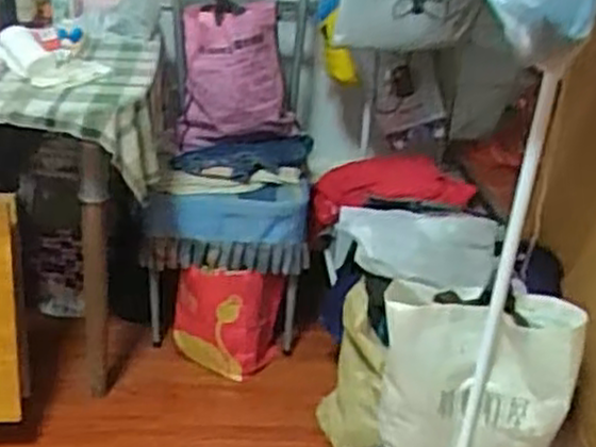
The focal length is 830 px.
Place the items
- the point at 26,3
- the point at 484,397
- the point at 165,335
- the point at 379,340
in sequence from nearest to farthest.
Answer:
the point at 484,397
the point at 379,340
the point at 26,3
the point at 165,335

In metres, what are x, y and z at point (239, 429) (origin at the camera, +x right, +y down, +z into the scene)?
(-0.115, 0.408, 1.640)

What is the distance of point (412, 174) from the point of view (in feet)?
5.848

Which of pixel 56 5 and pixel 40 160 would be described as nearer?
pixel 40 160

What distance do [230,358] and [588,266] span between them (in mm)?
790

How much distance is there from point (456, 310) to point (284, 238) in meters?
0.564

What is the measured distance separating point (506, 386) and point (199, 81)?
33.11 inches

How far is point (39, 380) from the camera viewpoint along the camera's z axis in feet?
5.825

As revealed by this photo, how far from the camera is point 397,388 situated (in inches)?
50.45

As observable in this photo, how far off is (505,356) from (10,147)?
0.863 meters

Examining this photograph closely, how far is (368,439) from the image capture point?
1.387m

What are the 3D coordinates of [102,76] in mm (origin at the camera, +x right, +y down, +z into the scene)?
(-327, -247, 1385)

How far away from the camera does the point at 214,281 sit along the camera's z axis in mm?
1736

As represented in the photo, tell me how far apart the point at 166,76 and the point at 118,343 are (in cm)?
59.6

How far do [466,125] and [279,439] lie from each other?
2.865 feet

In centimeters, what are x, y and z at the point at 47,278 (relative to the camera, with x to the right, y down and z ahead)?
(-57.7, 12.6, 189.5)

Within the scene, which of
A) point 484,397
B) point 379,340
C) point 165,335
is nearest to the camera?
point 484,397

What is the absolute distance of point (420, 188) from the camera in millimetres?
1785

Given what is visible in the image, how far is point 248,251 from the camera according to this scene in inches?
67.27

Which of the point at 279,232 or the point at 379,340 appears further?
the point at 279,232

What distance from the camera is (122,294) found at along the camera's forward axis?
1.829 metres

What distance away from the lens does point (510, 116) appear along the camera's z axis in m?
1.959
